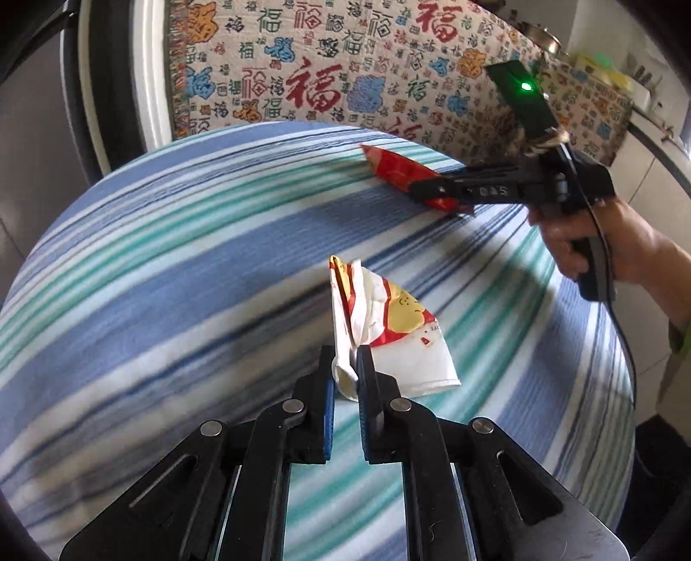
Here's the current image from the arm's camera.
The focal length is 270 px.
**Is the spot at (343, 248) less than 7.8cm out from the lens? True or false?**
False.

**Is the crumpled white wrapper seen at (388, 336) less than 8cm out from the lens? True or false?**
False.

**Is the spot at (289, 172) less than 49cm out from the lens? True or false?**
True.

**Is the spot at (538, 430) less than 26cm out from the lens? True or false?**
True.

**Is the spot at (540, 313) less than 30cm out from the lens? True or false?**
True.

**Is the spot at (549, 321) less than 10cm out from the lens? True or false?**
False.

